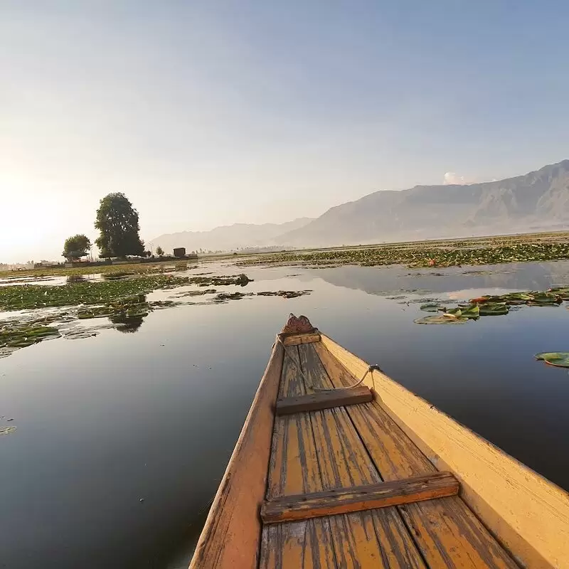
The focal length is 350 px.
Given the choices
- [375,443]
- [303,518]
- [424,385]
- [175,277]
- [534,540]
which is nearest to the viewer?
[534,540]

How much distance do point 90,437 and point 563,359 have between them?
278 inches

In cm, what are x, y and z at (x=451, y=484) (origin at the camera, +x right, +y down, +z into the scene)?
(109, 130, 230)

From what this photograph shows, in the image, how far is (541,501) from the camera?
68.2 inches

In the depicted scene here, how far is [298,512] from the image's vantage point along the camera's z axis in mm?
2178

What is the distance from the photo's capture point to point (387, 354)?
273 inches

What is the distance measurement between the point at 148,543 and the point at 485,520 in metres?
2.48

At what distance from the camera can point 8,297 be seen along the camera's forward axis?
20.6 metres

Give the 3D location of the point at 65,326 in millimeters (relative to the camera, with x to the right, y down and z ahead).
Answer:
(-7229, 1394, 11617)

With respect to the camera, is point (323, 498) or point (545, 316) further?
point (545, 316)

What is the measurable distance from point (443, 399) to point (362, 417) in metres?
1.90

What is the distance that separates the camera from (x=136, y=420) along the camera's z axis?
5.05 m

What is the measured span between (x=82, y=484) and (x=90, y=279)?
33.7 metres

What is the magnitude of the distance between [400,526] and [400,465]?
63 cm

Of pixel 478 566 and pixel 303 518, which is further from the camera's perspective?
pixel 303 518

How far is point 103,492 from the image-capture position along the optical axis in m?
3.48

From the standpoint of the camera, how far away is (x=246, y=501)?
212cm

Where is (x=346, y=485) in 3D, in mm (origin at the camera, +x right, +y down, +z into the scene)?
(438, 1429, 2508)

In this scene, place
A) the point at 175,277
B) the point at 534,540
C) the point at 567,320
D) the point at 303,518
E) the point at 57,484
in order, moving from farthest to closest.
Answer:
the point at 175,277, the point at 567,320, the point at 57,484, the point at 303,518, the point at 534,540

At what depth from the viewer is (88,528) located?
119 inches

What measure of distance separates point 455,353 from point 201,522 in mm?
5411

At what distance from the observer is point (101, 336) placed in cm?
1038

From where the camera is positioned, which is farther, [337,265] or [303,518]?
[337,265]
